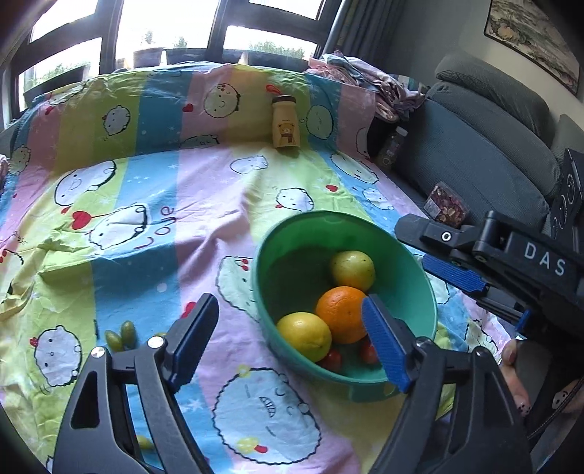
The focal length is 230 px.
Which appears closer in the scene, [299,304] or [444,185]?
[299,304]

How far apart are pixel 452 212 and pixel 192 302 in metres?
0.627

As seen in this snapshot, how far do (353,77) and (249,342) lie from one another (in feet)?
2.567

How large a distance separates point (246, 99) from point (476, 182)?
2.276 ft

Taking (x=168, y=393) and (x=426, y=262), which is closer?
(x=168, y=393)

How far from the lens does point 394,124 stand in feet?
2.132

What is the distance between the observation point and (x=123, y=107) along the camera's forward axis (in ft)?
1.133

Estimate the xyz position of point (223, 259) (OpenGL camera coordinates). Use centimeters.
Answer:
(-7.8, -2.4, -24.4)

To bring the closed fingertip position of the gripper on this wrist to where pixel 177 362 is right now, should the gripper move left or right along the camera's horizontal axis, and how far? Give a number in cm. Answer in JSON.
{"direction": "left", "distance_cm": 4.0}

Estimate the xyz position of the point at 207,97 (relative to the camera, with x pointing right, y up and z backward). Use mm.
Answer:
(-204, 339, -432)

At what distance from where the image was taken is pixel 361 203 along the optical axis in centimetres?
45.6

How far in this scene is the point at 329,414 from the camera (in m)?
0.164

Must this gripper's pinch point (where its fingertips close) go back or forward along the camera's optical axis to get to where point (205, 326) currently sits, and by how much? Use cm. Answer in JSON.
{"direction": "back", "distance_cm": 4.1}

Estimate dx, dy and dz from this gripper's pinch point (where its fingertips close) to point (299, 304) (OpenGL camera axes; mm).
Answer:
(8, -42, -124)

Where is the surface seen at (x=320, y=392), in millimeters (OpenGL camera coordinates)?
(27, -150, -180)

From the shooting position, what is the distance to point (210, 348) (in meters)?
0.187

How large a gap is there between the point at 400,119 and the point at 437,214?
13.96 inches

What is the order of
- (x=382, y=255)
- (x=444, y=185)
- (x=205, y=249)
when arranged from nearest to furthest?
(x=205, y=249) → (x=382, y=255) → (x=444, y=185)

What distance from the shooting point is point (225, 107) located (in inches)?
18.22

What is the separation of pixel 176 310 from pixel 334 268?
191 mm

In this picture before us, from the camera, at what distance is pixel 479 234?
66 mm

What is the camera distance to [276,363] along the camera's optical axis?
0.586 ft

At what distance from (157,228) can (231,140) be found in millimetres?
332

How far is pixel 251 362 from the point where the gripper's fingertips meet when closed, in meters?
0.093

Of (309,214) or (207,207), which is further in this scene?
(207,207)

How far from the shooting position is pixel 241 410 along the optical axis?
155 millimetres

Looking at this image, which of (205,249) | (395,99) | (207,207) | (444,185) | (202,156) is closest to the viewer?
(205,249)
